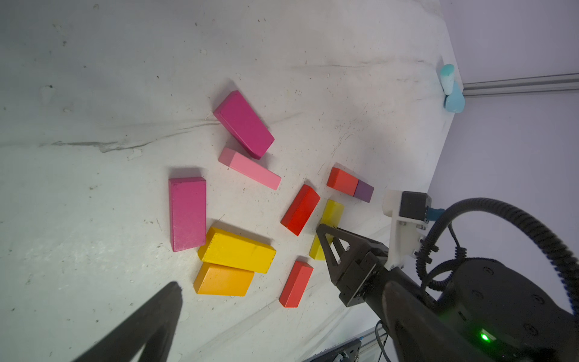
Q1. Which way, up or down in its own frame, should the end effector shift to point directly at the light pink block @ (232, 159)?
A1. Shift up.

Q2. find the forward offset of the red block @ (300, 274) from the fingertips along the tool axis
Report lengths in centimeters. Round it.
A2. The red block @ (300, 274): 15 cm.

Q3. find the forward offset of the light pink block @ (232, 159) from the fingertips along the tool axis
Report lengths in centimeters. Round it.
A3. The light pink block @ (232, 159): 11 cm.

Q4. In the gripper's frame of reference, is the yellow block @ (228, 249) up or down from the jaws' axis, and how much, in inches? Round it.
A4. Move 3 in down.

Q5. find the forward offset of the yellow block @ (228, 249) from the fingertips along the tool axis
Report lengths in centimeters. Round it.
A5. The yellow block @ (228, 249): 10 cm.

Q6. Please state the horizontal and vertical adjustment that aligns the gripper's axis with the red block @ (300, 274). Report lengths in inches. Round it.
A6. Shift 1 in right and 7 in down.

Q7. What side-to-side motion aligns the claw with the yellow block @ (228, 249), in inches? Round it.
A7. Looks like 2 in left.

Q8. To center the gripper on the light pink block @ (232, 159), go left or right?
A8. I'm going with left.

